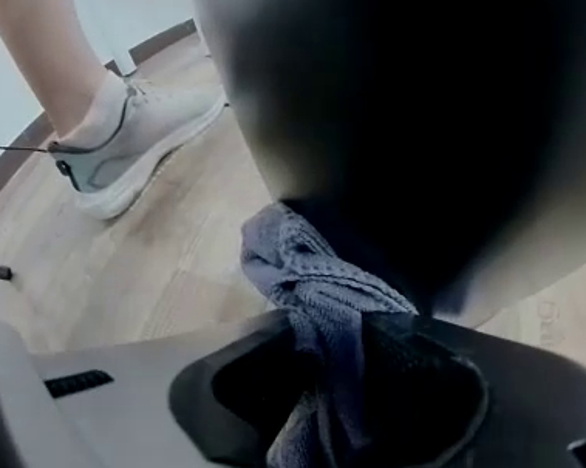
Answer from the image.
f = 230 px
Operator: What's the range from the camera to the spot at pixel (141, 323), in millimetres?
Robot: The spot at pixel (141, 323) sits about 212 millimetres away.
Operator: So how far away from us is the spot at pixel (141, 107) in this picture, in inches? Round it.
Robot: Close to 10 inches.
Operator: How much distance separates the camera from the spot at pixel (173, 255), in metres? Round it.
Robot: About 0.24 metres from the camera.
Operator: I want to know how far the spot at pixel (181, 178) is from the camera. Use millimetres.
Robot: Somewhere near 304 millimetres.
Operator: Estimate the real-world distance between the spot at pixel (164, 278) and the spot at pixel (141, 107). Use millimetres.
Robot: They're about 210 millimetres apart.
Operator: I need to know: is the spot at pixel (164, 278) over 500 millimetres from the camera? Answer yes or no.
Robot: no
